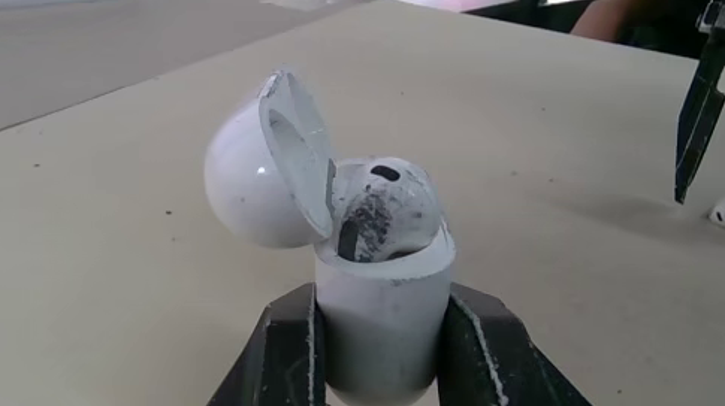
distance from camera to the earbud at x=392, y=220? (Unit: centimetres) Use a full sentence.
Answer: The camera's distance to the earbud at x=392, y=220 comes out to 7.9 cm.
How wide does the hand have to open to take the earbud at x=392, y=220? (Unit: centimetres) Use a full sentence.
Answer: From the image, the width of the earbud at x=392, y=220 is estimated at 1.3 cm.
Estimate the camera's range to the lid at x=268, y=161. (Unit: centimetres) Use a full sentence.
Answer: The lid at x=268, y=161 appears at a camera distance of 7.1 cm.
